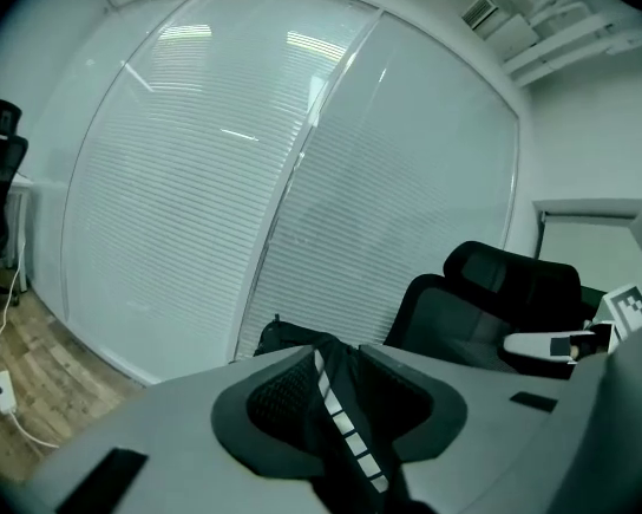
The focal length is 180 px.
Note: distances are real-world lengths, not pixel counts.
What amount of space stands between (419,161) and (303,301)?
0.773 meters

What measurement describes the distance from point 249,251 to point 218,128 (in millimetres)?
487

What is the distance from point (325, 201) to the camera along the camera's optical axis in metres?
0.640

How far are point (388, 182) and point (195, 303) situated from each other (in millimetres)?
916

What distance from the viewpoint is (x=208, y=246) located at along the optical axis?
610 millimetres

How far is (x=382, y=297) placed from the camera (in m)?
0.723

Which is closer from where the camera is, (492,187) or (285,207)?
(285,207)

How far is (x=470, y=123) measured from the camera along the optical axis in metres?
0.655

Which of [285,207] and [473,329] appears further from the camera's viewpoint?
[285,207]

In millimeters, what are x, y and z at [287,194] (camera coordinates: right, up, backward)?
(-122, 225, -620)

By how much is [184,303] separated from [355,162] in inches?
34.65

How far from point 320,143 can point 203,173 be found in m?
0.445

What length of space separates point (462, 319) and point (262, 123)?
92.1 cm

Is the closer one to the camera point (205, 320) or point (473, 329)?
point (473, 329)

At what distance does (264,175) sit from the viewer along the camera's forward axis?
0.600 m

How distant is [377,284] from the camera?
71.2 cm

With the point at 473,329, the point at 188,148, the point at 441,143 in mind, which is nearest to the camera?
the point at 473,329

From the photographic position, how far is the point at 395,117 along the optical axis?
617 millimetres

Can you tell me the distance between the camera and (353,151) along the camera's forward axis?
0.624 metres

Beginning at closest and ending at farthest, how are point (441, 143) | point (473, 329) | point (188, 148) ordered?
point (473, 329), point (188, 148), point (441, 143)

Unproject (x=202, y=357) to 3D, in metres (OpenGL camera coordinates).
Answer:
(-0.542, -0.446, -0.666)

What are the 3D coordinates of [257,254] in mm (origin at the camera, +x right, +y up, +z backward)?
(-231, 9, -637)

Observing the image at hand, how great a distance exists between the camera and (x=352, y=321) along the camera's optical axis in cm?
72.1
